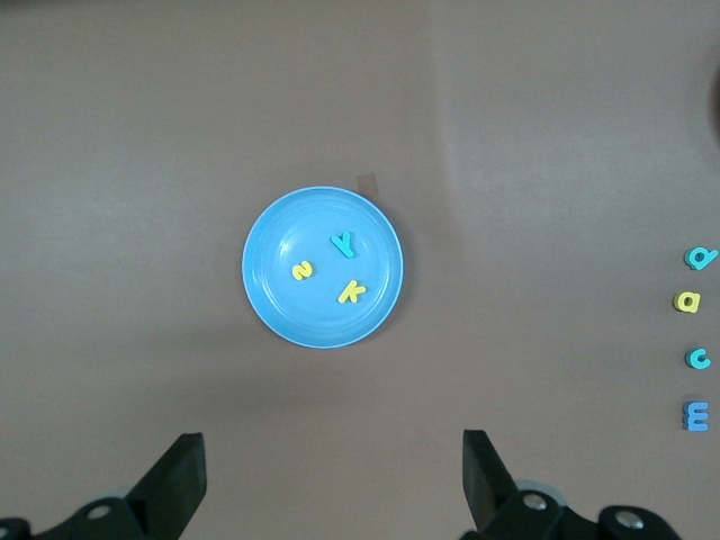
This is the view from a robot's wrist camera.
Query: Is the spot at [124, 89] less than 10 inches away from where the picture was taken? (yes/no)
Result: No
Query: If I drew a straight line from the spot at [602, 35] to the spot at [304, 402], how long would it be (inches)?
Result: 23
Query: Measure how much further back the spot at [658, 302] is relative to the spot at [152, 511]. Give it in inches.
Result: 17
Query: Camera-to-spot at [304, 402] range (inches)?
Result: 22
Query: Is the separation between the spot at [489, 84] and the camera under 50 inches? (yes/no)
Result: Yes
